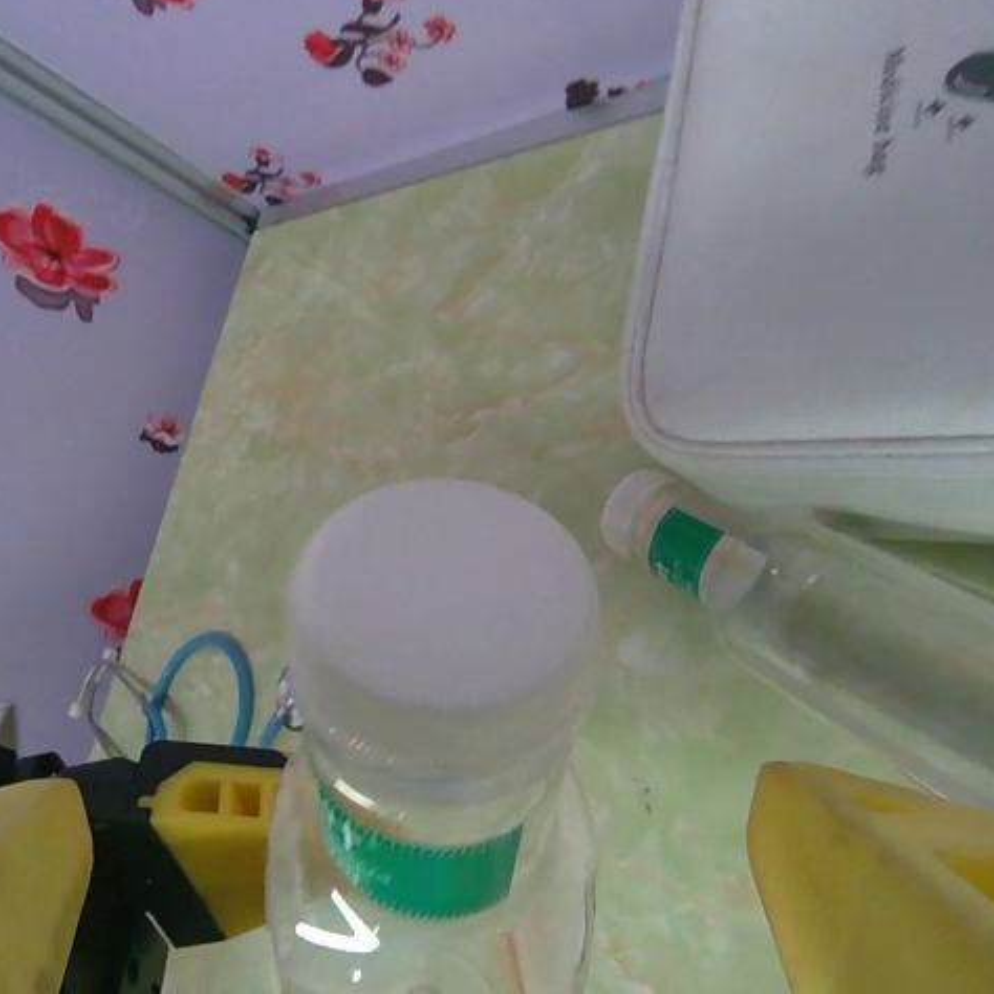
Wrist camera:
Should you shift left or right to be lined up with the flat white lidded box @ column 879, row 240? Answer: right
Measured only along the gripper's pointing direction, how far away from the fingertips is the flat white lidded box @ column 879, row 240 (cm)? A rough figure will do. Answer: roughly 21 centimeters
